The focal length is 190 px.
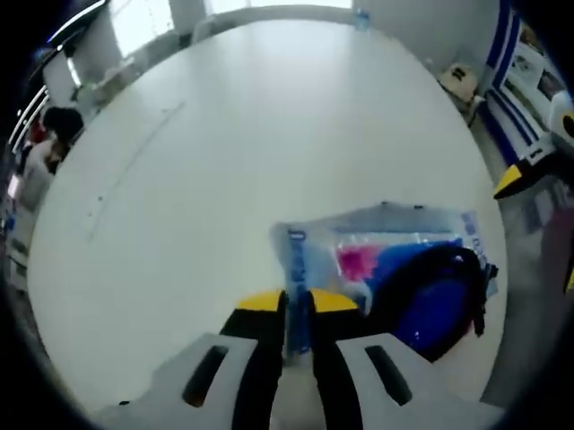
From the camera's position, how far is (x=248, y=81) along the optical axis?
0.942ft

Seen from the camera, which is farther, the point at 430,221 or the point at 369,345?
the point at 430,221

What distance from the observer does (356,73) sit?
313mm

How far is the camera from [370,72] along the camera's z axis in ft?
1.08

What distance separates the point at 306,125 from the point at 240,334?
0.725ft

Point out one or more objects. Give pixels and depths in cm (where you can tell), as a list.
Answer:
- clear plastic packet [395,269]
- white round table [224,161]: 19.1 cm

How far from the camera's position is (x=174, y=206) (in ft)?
0.55

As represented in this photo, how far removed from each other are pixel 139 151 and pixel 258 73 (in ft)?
0.89

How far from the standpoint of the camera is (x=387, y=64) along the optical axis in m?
0.39

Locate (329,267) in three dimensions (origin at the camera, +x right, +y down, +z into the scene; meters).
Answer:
(0.025, 0.040, 0.130)

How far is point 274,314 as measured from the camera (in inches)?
3.17

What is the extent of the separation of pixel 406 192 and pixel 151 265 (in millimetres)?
265

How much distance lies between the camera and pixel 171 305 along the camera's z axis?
0.401 feet

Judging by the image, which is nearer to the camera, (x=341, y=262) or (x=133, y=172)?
(x=341, y=262)

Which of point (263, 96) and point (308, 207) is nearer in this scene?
point (308, 207)

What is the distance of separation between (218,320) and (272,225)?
0.09 metres

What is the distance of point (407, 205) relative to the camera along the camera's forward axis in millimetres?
166

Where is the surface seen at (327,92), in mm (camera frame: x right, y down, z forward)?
(53, -190, 261)
